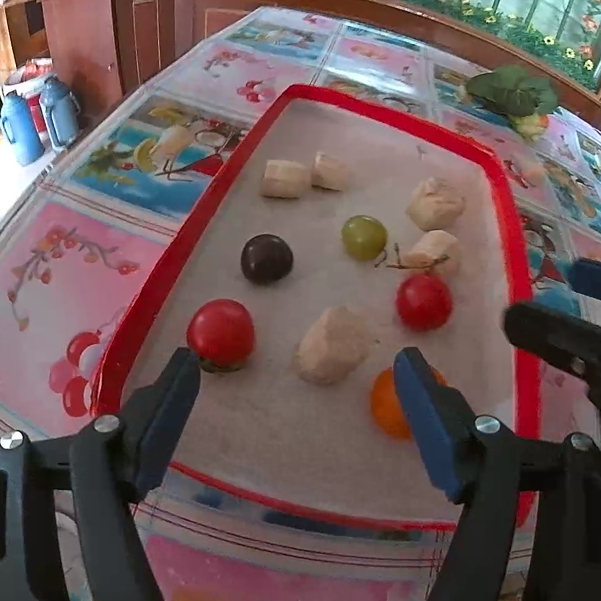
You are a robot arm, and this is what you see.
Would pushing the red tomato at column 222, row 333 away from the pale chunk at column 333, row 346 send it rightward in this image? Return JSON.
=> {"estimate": "no"}
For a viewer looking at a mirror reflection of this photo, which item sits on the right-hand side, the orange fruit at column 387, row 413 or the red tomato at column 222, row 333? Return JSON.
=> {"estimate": "the red tomato"}
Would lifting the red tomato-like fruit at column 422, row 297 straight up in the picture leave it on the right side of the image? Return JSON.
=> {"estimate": "yes"}
